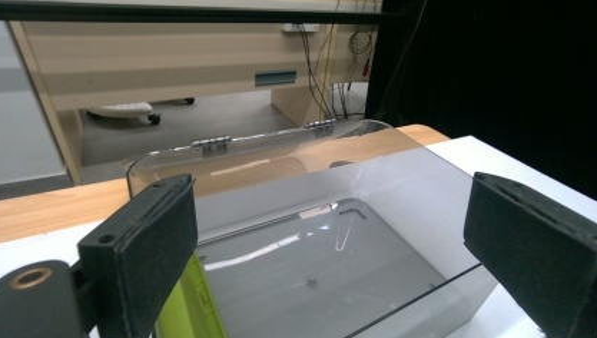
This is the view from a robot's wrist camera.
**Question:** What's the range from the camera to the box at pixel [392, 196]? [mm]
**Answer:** Roughly 316 mm from the viewpoint.

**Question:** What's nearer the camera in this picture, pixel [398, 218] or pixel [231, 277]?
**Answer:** It looks like pixel [231, 277] is nearer.

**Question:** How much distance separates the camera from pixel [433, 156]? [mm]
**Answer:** Its depth is about 262 mm.

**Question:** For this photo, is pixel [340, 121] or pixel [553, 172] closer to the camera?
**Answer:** That's pixel [340, 121].

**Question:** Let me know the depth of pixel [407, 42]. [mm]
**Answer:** 1296 mm from the camera.

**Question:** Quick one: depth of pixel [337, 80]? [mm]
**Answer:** 1707 mm.

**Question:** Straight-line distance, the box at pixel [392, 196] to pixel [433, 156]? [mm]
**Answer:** I'd say 69 mm.

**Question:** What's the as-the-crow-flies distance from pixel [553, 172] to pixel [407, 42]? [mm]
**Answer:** roughly 743 mm

